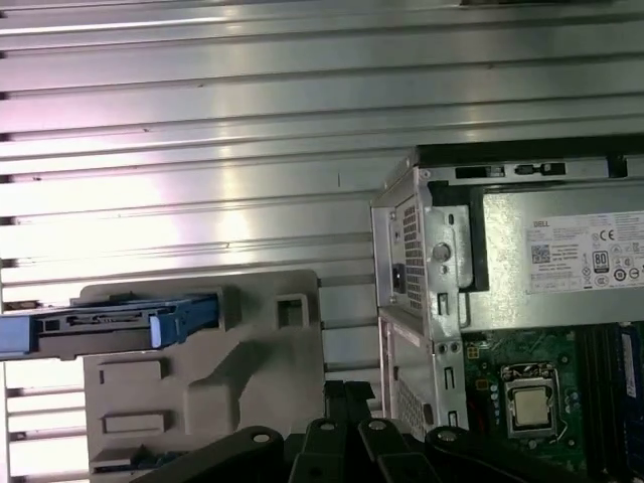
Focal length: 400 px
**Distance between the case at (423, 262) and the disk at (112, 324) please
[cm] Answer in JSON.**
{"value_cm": 17.2}

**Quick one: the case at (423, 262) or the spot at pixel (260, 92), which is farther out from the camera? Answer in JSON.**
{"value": "spot at pixel (260, 92)"}

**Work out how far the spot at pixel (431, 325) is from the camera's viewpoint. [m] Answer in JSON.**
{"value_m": 0.204}

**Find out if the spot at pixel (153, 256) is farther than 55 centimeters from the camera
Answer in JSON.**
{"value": false}

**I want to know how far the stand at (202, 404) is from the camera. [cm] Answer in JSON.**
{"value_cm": 22.4}

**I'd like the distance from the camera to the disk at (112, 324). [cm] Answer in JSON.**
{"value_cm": 21.7}

